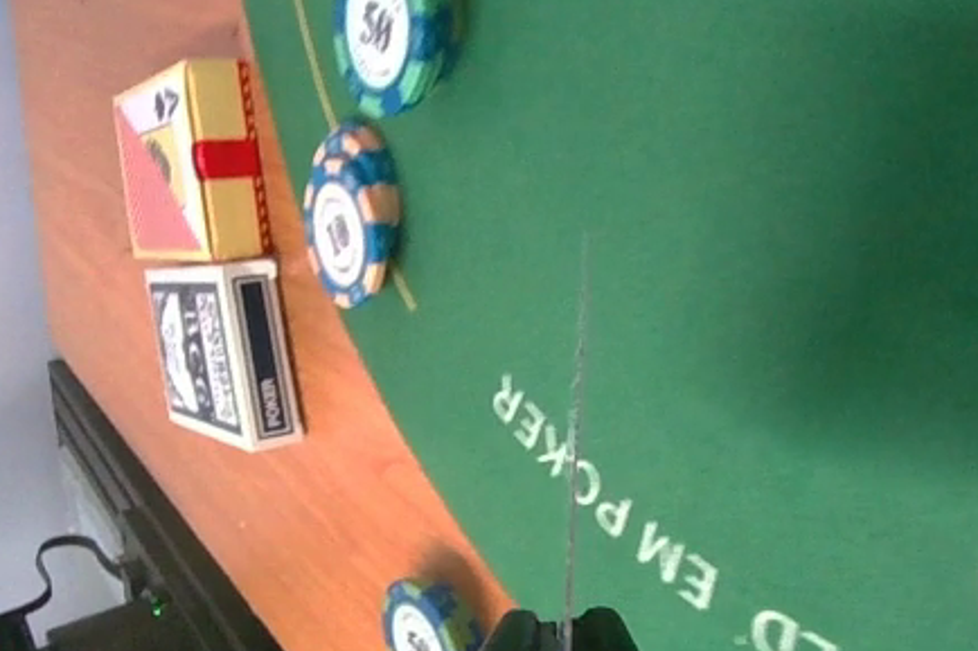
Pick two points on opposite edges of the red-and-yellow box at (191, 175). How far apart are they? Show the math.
Real size ≈ 6.3 cm
Edges: (178, 62), (202, 259)
Apparent size = sqrt((202 - 178)^2 + (259 - 62)^2) = 198 px
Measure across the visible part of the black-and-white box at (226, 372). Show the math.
Real size ≈ 6.3 cm
Edges: (209, 266), (239, 446)
Apparent size = sqrt((239 - 209)^2 + (446 - 266)^2) = 182 px
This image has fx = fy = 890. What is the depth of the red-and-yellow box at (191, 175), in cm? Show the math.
Distance from the camera = focal length * real size / apparent size = 890 * 6.3 / 198 = 28.3 cm
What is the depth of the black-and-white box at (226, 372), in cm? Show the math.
Distance from the camera = focal length * real size / apparent size = 890 * 6.3 / 182 = 30.8 cm
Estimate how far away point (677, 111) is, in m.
0.154
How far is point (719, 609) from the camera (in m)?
0.168
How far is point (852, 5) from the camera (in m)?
0.126
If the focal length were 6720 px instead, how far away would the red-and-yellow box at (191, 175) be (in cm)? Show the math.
Distance from the camera = focal length * real size / apparent size = 6720 * 6.3 / 198 = 213.8 cm
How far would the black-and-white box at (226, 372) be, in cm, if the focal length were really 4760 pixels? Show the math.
Distance from the camera = focal length * real size / apparent size = 4760 * 6.3 / 182 = 164.8 cm
